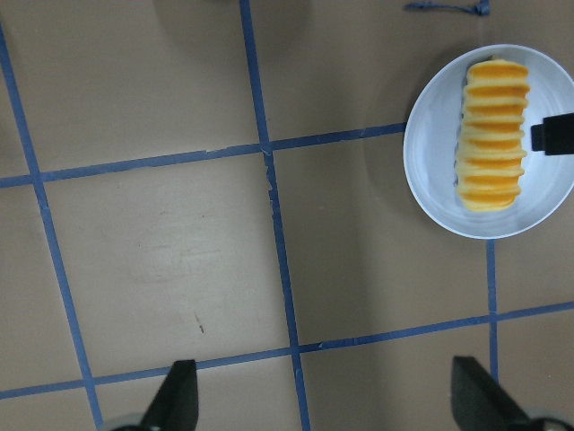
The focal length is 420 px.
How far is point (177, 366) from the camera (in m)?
0.14
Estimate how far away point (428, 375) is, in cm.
51.1
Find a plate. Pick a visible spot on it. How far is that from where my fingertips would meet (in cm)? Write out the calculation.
Where the fingertips would meet: at (321, 366), depth ~ 16.0 cm
Plate: at (433, 125), depth ~ 44.5 cm
Ahead = object depth - fingertip depth = 44.5 - 16.0 = 28.5 cm
Right of the fingertips ~ 14.2 cm
Down from the fingertips ~ -15.6 cm
Total distance = sqrt(ahead**2 + right**2 + down**2) = sqrt(28.5**2 + 14.2**2 + (-15.6)**2) = 35.5 cm
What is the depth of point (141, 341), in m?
0.47
